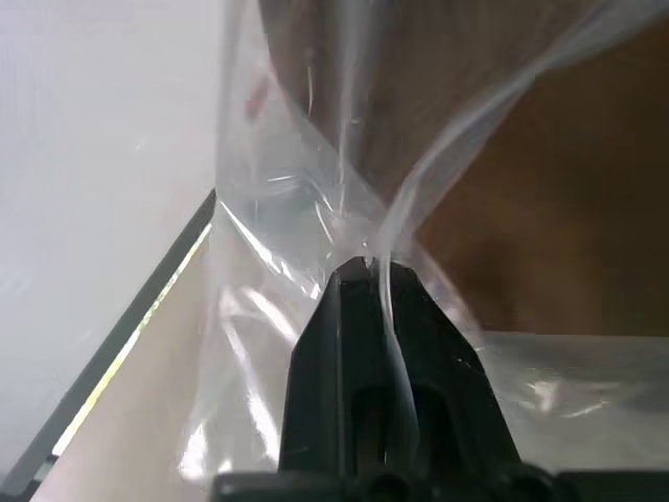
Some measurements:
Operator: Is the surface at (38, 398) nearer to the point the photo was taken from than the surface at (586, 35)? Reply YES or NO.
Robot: NO
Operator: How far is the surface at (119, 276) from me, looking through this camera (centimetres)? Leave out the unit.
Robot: 64.8
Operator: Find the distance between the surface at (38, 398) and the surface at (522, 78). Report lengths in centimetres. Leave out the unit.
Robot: 75.0
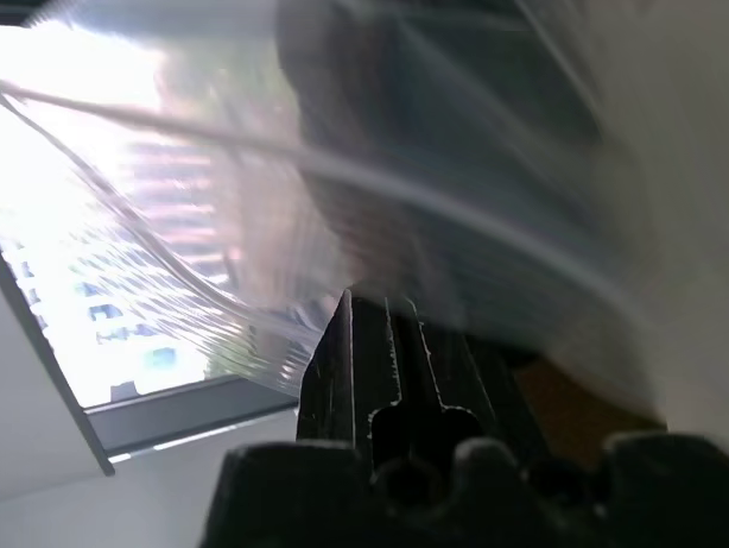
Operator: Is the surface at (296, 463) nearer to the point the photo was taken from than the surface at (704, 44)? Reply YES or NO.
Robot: YES
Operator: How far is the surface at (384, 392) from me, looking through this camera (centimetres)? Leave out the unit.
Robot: 6.3
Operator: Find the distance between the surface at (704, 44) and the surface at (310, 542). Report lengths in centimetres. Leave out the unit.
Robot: 21.0
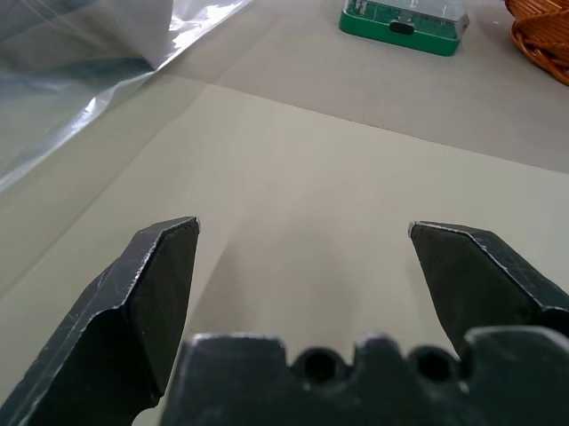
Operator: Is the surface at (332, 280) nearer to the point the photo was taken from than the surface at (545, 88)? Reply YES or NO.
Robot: YES
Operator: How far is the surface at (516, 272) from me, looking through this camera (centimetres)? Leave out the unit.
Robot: 6.6
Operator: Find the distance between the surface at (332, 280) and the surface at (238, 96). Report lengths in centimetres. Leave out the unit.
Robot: 12.3
